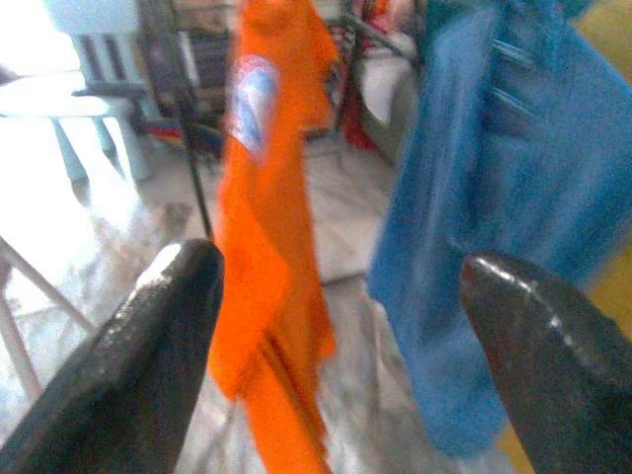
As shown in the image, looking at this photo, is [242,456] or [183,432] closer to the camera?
[183,432]

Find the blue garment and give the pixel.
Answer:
[494,197]

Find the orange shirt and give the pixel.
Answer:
[268,197]

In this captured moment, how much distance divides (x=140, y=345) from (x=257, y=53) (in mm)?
317

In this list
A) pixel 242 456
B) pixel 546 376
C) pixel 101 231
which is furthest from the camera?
pixel 101 231

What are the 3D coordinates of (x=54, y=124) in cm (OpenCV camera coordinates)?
(-88.3, -36.1, 133.1)

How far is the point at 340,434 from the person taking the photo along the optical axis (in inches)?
32.47

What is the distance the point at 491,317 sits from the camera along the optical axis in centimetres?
8.7

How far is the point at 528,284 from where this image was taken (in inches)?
2.97

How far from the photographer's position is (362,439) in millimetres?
820

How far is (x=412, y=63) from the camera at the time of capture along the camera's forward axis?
3.051ft

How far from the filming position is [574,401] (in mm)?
60

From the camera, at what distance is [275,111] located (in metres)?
0.350

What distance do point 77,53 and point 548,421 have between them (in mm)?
1730

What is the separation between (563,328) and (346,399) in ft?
2.901

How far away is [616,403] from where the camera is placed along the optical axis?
0.190 feet

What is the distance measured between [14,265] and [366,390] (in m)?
0.719

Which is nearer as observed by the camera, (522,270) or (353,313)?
(522,270)

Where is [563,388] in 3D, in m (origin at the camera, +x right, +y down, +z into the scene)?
(0.038, 0.024, 0.063)
